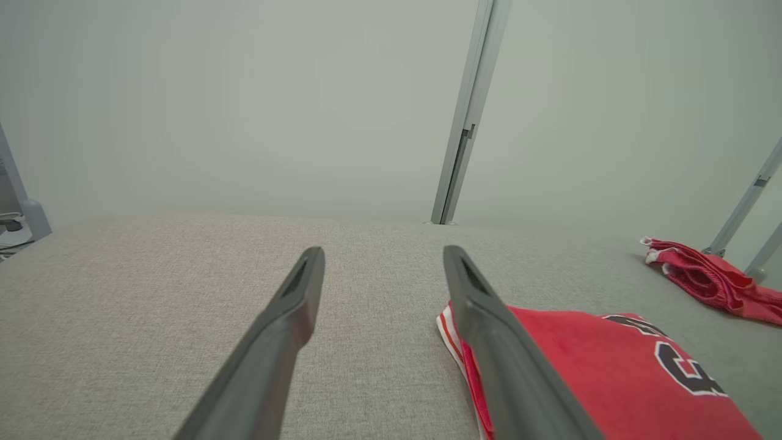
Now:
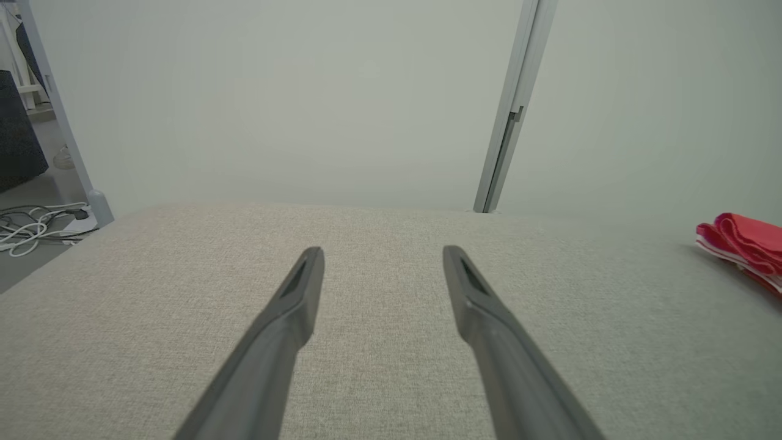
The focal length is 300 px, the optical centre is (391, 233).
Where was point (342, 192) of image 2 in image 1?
[301, 204]
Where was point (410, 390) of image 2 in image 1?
[358, 399]
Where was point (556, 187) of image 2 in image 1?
[507, 200]
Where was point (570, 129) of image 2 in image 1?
[518, 146]
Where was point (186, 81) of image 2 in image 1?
[135, 87]
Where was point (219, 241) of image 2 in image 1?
[165, 255]
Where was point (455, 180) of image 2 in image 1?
[413, 193]
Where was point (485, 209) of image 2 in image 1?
[442, 221]
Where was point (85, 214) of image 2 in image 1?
[19, 225]
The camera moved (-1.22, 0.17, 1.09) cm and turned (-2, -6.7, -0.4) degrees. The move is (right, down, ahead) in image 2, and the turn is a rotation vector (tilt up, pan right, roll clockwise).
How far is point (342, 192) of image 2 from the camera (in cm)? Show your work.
Same point in image 1: (301, 204)
Lens distortion: small
With the camera's turn undone = (301, 204) rotated by (2, 6.7, 0.4) degrees = (338, 194)
Shift in x = 338 - 342 = -4 px, too small to triangulate
Depth by eye ≈ 75.2 cm
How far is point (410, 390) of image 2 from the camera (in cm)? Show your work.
Same point in image 1: (358, 399)
Lens distortion: small
With the camera's turn undone = (358, 399) rotated by (2, 6.7, 0.4) degrees = (392, 385)
Shift in x = 392 - 410 = -18 px
Pixels from centre = 392 - 391 = 1 px
Depth = (focal length × move right - pixels from centre × move ahead) / shift = (300 × (-1.22) - 1 × 1.09) / (-18) = (-366 - 1.09) / (-18) = -367.09 / (-18) = 20.4 cm
